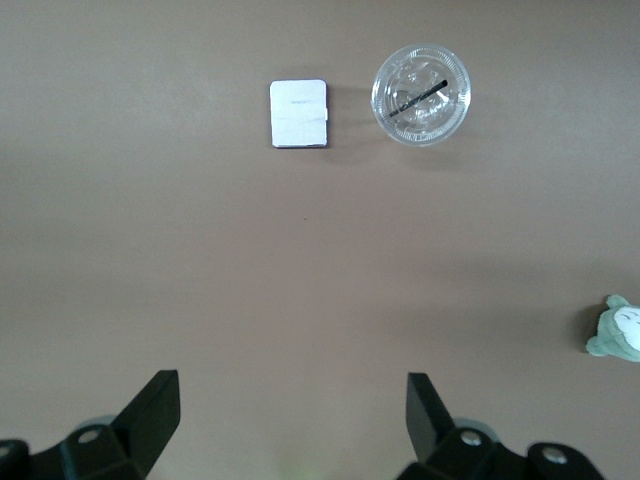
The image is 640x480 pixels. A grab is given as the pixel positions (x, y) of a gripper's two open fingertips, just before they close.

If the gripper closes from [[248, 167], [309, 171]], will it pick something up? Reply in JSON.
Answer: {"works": false, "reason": "misses"}

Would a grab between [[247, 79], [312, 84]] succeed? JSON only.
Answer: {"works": false, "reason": "finger_hits_object"}

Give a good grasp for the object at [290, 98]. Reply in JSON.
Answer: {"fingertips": [[267, 116], [332, 114]]}

